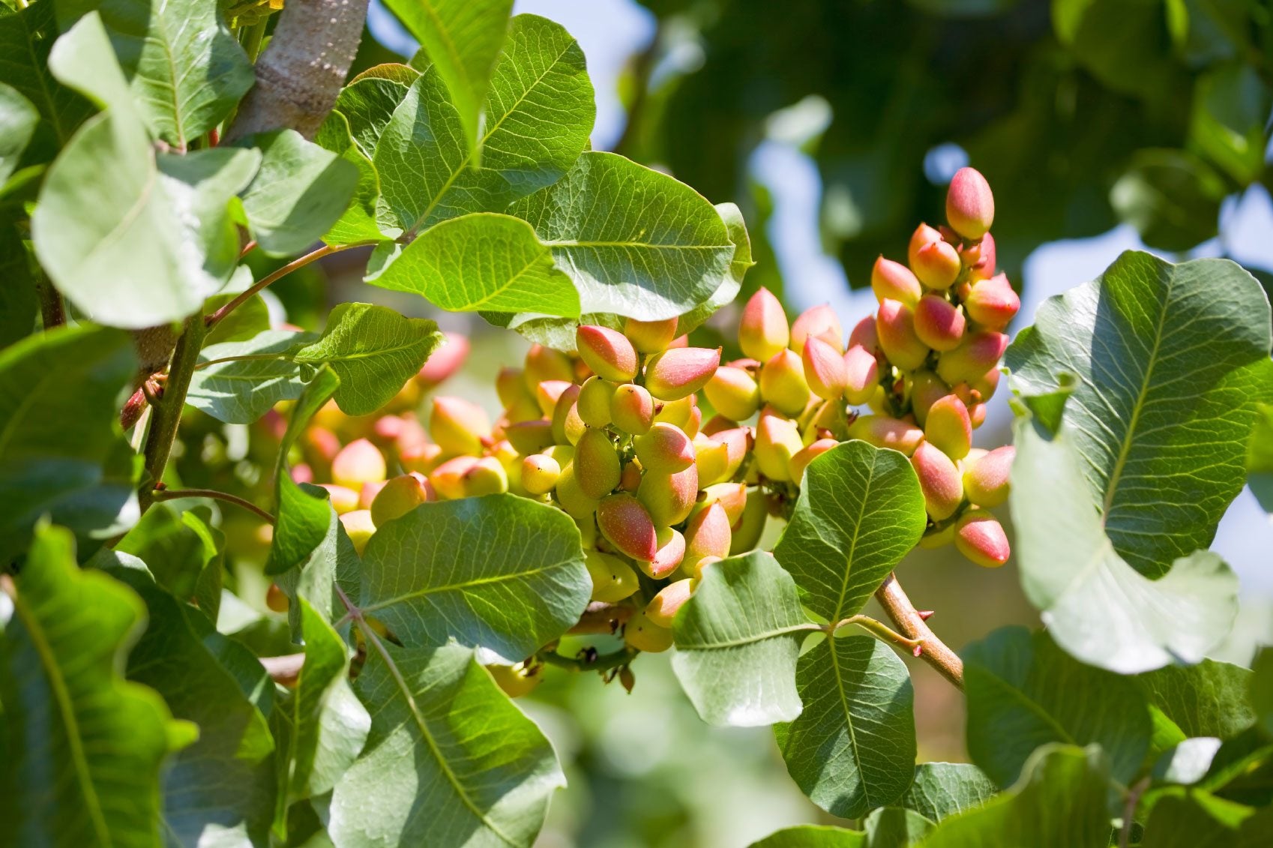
The span of the unripe pistachio at [886, 433] along its longest direction is two centimetres.
Along the camera's viewing axis, the unripe pistachio at [886, 433] is forty-seven centimetres out.
The 3D distance between the unripe pistachio at [886, 433] and the green leaf at [220, 718] comes to twenty centimetres.
The estimated distance from the twig at [214, 497] to the pale green underside of leaf at [1104, 577] is twenty-four centimetres.
Seen from the camera, the twig at [214, 497] lies at a depth of forty-five centimetres.
